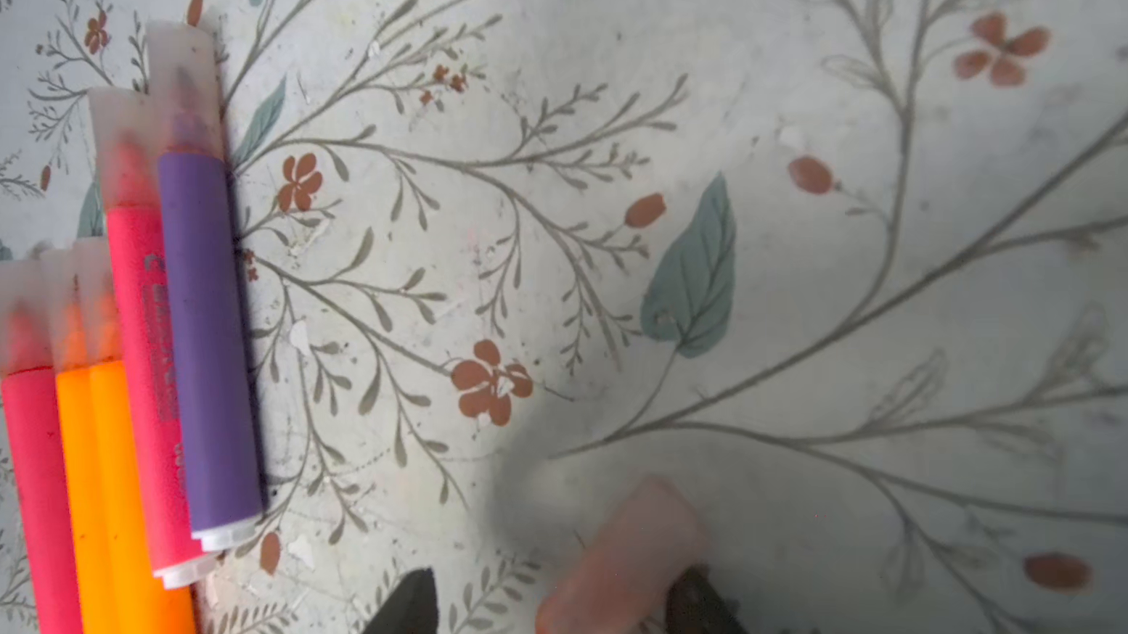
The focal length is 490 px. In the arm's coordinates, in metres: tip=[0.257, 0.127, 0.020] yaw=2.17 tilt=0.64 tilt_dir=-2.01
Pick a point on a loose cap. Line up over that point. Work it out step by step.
Loose cap: at (619, 575)
Going straight down, the gripper lands at: (558, 589)
Gap right in the picture ≈ 0.012 m
Gap up in the picture ≈ 0.004 m
Picture right, in the arm's axes = (cos(yaw), sin(yaw)) = (cos(2.17), sin(2.17)) = (-0.564, 0.826)
Picture up, in the arm's axes = (-sin(yaw), cos(yaw)) = (-0.826, -0.564)
Move = gap right × picture right + gap up × picture up = 0.012 × (-0.564, 0.826) + 0.004 × (-0.826, -0.564) = (-0.010, 0.008) m
Goal = tip + move = (0.257, 0.127) + (-0.010, 0.008) = (0.247, 0.135) m
Length of the move = √((-0.010)² + 0.008²) = 0.013 m
Lined up already (within 0.02 m)? 0.013 < 0.02, so yes
